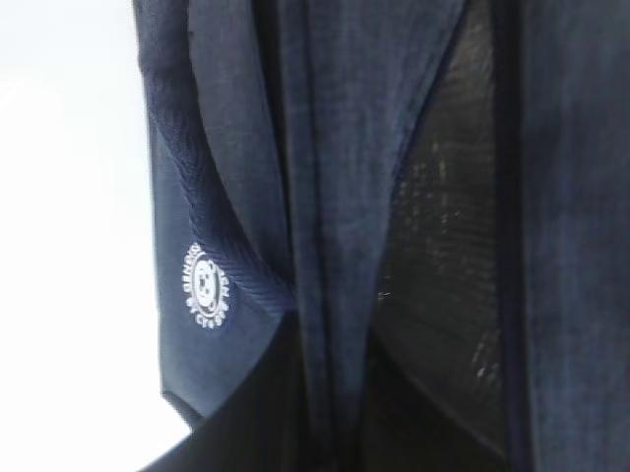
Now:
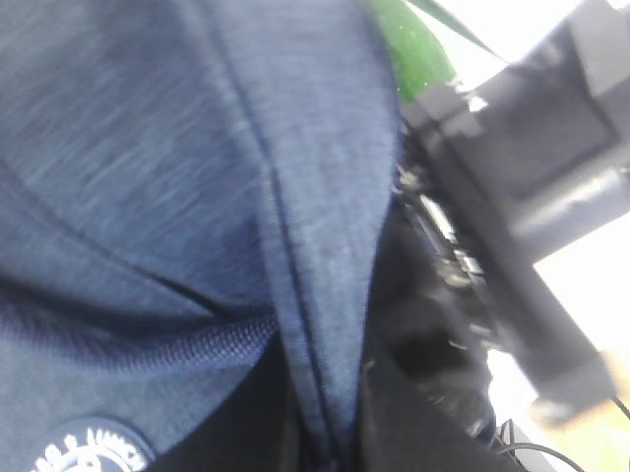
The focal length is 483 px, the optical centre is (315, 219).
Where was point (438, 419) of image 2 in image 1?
on the gripper
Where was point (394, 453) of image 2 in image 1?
on the gripper
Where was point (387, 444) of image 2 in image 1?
on the gripper
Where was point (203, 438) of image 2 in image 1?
on the gripper
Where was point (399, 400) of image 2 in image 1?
on the gripper
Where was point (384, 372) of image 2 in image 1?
on the gripper
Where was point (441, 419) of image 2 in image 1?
on the gripper
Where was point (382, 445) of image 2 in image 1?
on the gripper
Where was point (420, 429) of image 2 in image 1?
on the gripper
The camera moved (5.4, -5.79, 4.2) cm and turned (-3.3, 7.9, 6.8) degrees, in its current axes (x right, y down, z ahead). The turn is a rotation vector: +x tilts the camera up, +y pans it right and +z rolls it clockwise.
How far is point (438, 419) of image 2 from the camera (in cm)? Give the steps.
Same point in image 1: it moves with the camera, so can't triangulate
Estimated depth ≈ 7.5 cm
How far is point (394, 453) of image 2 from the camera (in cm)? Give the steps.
Same point in image 1: it moves with the camera, so can't triangulate
Estimated depth ≈ 6.5 cm
